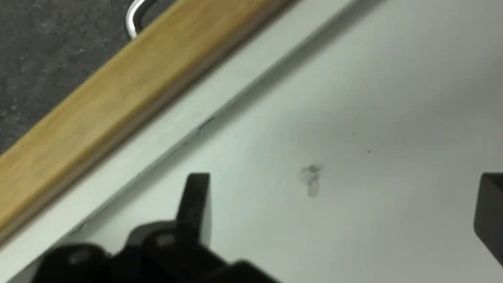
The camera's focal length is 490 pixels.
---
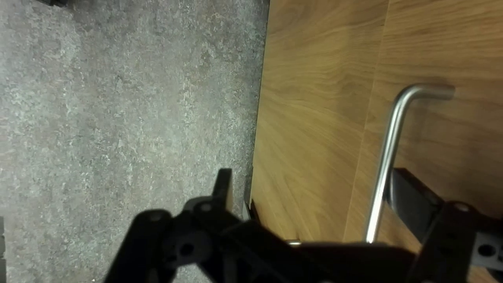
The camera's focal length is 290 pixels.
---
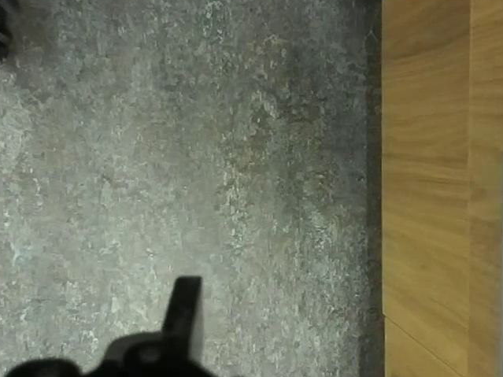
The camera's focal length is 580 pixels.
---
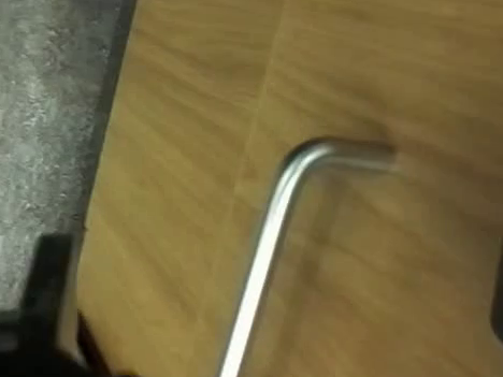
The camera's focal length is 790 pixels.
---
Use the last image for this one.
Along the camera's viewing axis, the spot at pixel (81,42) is 36.2 inches out.
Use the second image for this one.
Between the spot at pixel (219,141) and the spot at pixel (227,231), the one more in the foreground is the spot at pixel (227,231).
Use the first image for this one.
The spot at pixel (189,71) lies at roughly 6.3 inches from the camera.
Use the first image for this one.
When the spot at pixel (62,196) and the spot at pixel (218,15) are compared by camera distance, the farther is the spot at pixel (62,196).
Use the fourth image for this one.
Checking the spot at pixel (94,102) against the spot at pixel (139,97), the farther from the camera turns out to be the spot at pixel (94,102).
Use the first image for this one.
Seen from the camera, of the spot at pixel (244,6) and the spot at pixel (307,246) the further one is the spot at pixel (307,246).
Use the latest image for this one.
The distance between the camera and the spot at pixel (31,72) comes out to 35.5 inches.
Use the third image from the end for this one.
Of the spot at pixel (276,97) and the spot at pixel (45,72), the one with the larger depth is the spot at pixel (45,72).
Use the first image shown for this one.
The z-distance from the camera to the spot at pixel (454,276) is 10.7 inches.
